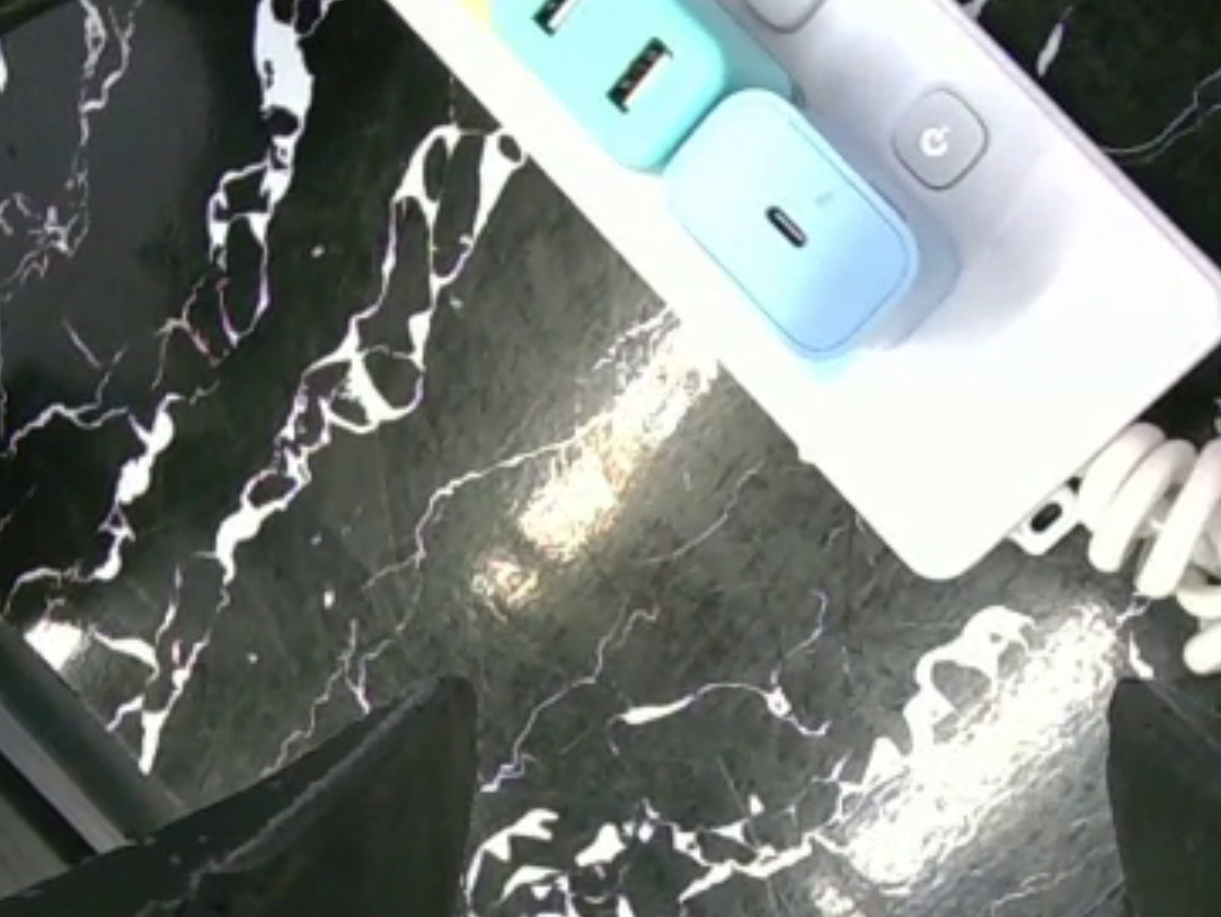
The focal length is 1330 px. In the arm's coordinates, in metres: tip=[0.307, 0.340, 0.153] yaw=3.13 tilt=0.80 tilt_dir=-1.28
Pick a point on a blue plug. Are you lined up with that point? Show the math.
Blue plug: pixel (837, 269)
Spot straight below the gripper: (963, 572)
Gap right in the image ≈ -0.012 m
Gap up in the image ≈ 0.054 m
Image right, in the arm's axes = (cos(yaw), sin(yaw)) = (cos(3.13), sin(3.13)) = (-1.000, 0.012)
Image up, in the arm's axes = (-sin(yaw), cos(yaw)) = (-0.012, -1.000)
Move = gap right × image right + gap up × image up = -0.012 × (-1.000, 0.012) + 0.054 × (-0.012, -1.000) = (0.011, -0.054) m
Target = tip + move = (0.307, 0.340) + (0.011, -0.054) = (0.318, 0.286) m
Length of the move = √(0.011² + (-0.054)²) = 0.055 m
Lined up (within 0.02 m)? 0.055 ≥ 0.02, so no
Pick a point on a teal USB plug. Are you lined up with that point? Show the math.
Teal USB plug: pixel (603, 15)
Spot straight below the gripper: (963, 572)
Gap right in the image ≈ -0.049 m
Gap up in the image ≈ 0.094 m
Image right, in the arm's axes = (cos(yaw), sin(yaw)) = (cos(3.13), sin(3.13)) = (-1.000, 0.012)
Image up, in the arm's axes = (-sin(yaw), cos(yaw)) = (-0.012, -1.000)
Move = gap right × image right + gap up × image up = -0.049 × (-1.000, 0.012) + 0.094 × (-0.012, -1.000) = (0.048, -0.095) m
Target = tip + move = (0.307, 0.340) + (0.048, -0.095) = (0.355, 0.245) m
Length of the move = √(0.048² + (-0.095)²) = 0.106 m
Lined up (within 0.02 m)? 0.106 ≥ 0.02, so no
